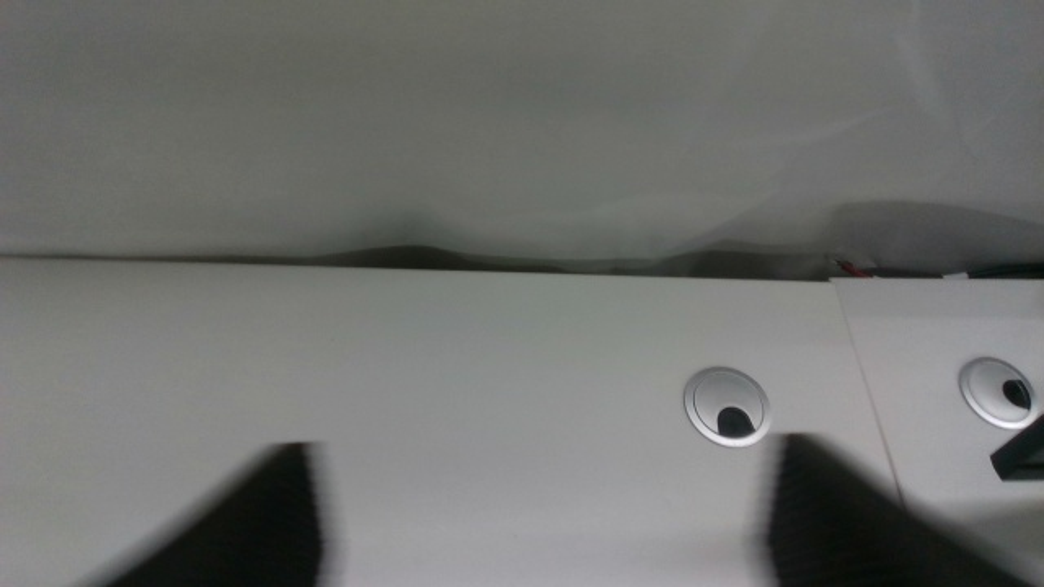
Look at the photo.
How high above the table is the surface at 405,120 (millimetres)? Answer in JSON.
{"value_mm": 122}
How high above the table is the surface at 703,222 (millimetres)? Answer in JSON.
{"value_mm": 20}
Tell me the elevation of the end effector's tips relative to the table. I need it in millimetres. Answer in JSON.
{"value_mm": 299}
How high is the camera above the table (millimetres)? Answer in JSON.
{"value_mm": 414}
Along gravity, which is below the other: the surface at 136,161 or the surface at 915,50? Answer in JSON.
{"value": "surface at 136,161"}
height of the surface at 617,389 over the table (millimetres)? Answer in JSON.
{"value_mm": 0}
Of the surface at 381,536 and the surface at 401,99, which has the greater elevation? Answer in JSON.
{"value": "surface at 401,99"}
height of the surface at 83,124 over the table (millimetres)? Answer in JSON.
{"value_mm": 116}
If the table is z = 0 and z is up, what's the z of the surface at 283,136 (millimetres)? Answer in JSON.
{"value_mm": 108}
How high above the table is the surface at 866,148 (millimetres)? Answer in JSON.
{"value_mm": 92}
